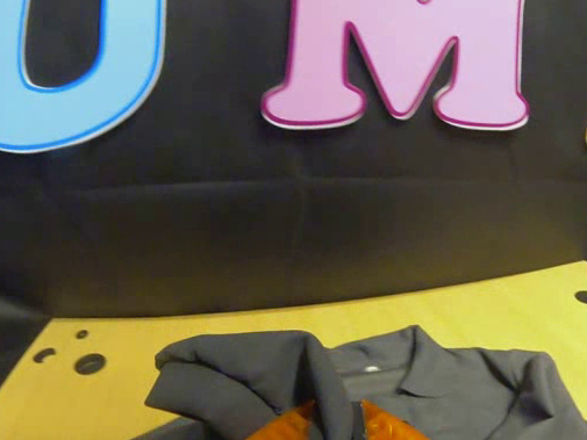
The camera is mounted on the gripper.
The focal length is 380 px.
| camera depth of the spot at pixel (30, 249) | 466 mm |
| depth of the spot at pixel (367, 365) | 425 mm |
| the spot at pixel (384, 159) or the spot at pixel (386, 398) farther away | the spot at pixel (384, 159) |
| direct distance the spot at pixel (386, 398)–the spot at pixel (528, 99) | 481 mm |
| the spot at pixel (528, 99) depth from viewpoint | 415 mm |
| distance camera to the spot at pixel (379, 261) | 541 mm |
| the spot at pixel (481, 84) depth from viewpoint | 401 mm |
